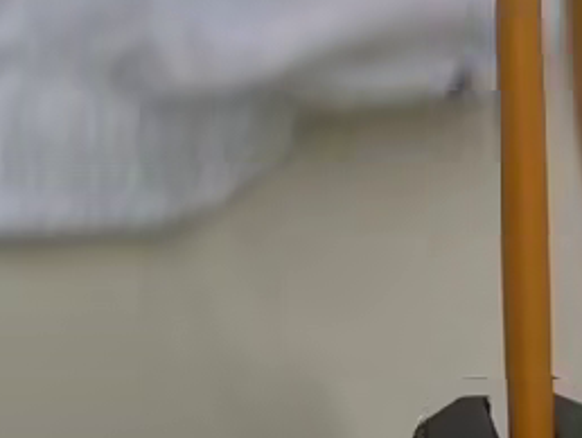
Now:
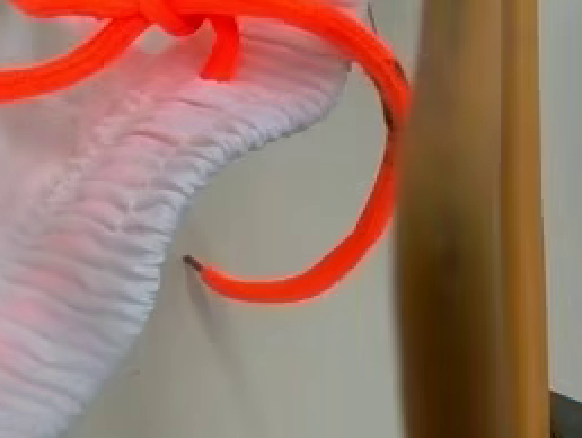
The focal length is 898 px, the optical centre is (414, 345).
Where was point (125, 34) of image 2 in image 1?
out of view
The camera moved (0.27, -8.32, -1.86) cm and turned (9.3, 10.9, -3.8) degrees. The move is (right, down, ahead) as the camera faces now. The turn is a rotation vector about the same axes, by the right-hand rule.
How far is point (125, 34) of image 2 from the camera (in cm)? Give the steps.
Same point in image 1: out of view, so can't triangulate
Estimated depth ≈ 11.2 cm
